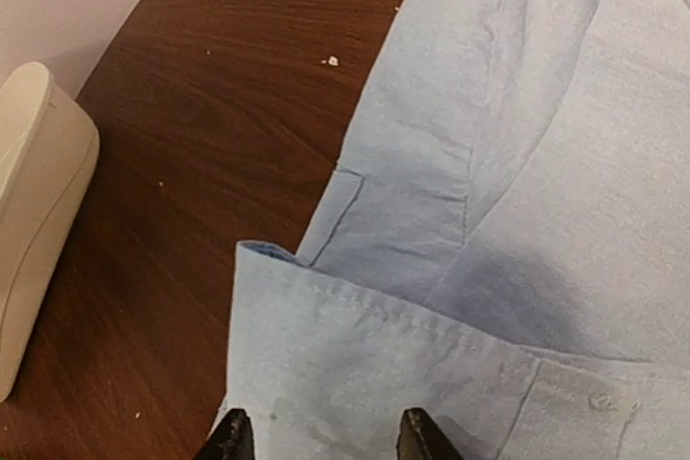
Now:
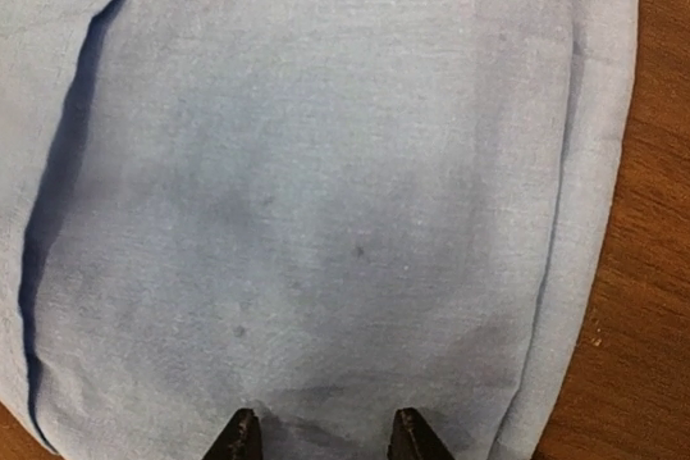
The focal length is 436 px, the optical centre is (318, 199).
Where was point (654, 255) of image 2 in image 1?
moved
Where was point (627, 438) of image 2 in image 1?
moved
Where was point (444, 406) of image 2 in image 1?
moved
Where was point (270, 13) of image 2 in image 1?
out of view
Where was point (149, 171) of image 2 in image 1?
out of view
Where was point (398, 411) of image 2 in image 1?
on the gripper
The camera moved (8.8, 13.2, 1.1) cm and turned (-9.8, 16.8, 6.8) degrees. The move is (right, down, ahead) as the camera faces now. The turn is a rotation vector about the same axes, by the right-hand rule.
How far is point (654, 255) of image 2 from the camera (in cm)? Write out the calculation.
Match in image 1: it moved, so can't triangulate
Depth ≈ 8.4 cm
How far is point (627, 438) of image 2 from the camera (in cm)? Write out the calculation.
Match in image 1: it moved, so can't triangulate
Depth ≈ 7.8 cm
